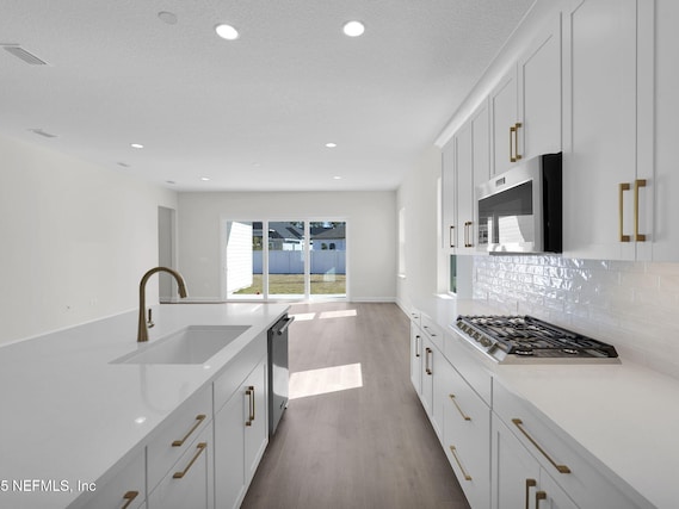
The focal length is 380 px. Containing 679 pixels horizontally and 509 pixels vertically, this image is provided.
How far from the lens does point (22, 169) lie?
4.78 meters

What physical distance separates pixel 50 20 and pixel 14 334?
13.4 ft

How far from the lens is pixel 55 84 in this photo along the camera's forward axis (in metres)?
3.09

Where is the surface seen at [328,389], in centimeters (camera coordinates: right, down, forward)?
(-10, 124, 345)

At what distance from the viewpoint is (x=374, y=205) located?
8807mm

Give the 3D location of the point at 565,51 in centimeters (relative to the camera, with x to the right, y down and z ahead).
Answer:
(91, -82, 151)

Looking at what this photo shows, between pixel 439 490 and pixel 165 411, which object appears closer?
pixel 165 411

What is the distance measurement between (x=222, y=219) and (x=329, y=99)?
6.27m

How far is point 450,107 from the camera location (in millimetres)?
3525

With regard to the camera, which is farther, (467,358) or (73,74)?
(73,74)

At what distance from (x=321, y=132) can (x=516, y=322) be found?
311cm

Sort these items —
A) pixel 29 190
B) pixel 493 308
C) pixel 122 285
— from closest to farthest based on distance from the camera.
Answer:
1. pixel 493 308
2. pixel 29 190
3. pixel 122 285

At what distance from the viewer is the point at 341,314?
7278 mm

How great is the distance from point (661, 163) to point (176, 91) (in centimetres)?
335

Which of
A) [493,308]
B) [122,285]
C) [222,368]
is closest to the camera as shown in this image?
[222,368]

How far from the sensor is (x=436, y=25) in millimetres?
2234

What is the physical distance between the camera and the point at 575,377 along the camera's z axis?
132 centimetres

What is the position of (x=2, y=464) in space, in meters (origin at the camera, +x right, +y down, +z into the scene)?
(-0.66, 0.41, 0.75)

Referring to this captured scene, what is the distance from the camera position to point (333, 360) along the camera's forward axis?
4.31m

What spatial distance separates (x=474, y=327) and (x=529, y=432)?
0.81 m

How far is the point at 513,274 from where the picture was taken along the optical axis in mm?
2608

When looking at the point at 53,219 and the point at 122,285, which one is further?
the point at 122,285

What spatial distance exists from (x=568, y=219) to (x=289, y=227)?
25.3 feet
